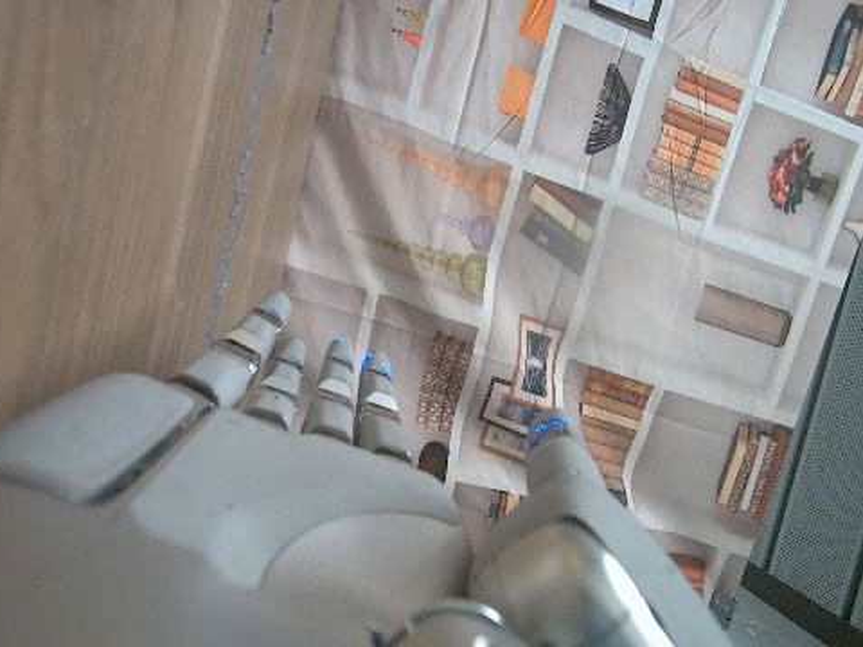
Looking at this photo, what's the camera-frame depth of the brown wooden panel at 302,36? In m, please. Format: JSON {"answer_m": 0.357}
